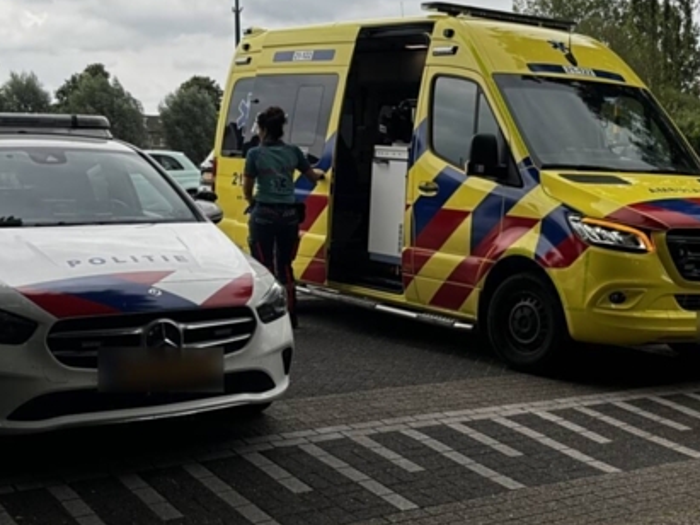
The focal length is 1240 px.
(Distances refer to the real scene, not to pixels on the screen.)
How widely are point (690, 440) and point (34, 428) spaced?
11.8 ft

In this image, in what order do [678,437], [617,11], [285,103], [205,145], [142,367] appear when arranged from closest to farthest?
[142,367], [678,437], [285,103], [617,11], [205,145]

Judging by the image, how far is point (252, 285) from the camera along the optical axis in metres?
6.56

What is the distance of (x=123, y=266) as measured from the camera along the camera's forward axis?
6292mm

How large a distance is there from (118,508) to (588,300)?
381cm

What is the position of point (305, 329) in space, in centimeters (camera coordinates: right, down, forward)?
(-38, 59, 1101)

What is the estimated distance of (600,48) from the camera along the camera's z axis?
400 inches

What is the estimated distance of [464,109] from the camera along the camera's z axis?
9.55m

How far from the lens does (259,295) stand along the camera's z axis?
6.56 metres

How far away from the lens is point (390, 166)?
10.4 metres

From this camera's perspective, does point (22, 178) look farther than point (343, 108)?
No

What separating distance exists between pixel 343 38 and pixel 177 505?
20.4 feet

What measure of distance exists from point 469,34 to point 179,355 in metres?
4.57

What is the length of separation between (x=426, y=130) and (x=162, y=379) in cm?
444

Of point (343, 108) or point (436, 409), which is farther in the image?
point (343, 108)

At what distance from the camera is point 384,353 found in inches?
385

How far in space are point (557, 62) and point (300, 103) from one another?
2.77 m

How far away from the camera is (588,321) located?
27.3 feet

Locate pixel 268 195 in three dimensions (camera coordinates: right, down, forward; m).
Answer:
(-0.66, -0.56, 10.29)

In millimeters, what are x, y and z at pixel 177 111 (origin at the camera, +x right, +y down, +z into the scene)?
(-9355, -8297, 69117)

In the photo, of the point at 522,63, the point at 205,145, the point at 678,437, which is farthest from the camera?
the point at 205,145

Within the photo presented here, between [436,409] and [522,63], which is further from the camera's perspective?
[522,63]

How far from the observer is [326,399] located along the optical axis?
26.0ft
